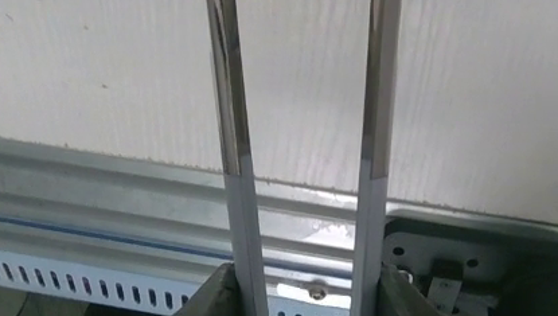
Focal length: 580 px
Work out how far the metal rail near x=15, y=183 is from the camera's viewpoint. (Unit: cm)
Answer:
33.9 cm
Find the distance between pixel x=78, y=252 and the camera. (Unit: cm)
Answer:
36.3 cm
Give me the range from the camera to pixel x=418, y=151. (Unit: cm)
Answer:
27.2 cm
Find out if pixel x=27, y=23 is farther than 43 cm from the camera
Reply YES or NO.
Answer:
NO
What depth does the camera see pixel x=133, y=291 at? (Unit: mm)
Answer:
376 mm
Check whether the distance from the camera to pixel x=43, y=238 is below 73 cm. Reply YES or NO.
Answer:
YES
